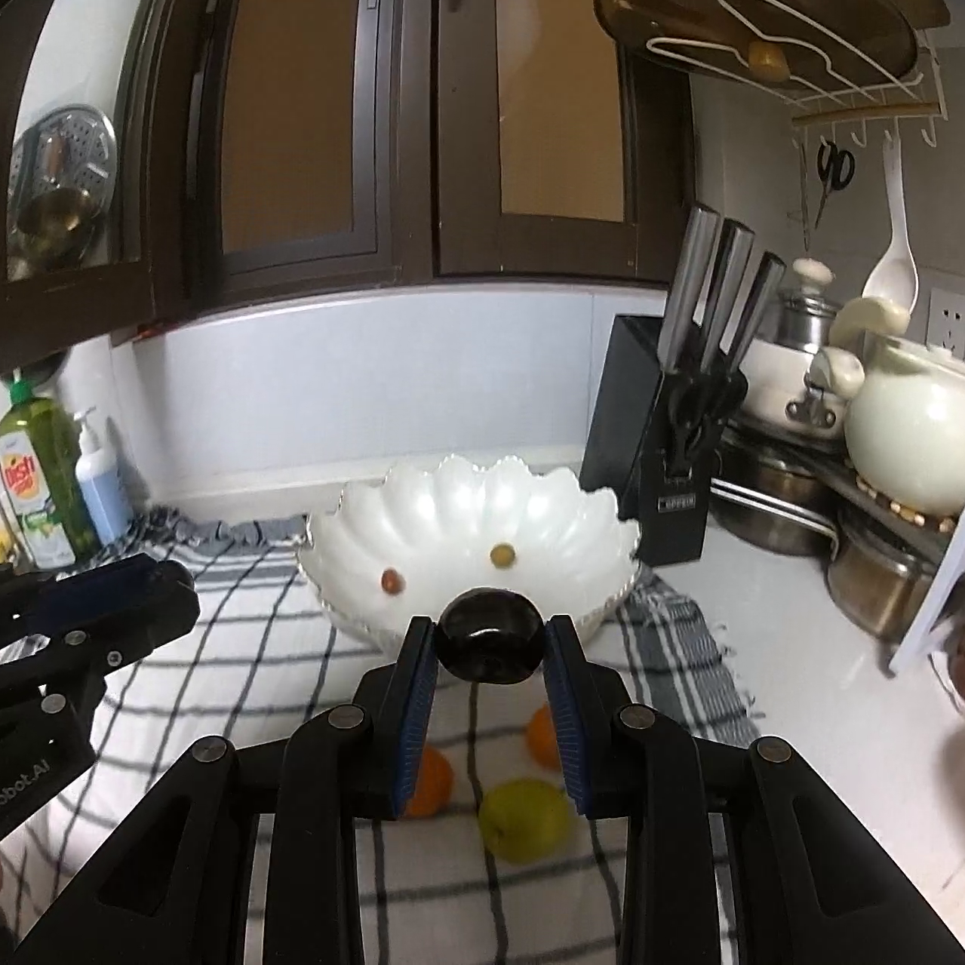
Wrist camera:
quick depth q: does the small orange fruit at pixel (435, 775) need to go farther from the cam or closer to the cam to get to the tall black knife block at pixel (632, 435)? farther
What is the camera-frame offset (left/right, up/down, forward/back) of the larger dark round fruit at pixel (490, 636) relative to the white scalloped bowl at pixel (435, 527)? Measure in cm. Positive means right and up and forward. (5.7, -0.8, -37.0)
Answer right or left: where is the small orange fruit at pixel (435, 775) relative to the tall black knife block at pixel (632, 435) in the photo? left
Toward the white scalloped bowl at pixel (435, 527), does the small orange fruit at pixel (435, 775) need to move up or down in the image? up
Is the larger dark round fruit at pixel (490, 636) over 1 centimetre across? yes
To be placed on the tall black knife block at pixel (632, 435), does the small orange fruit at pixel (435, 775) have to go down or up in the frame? up
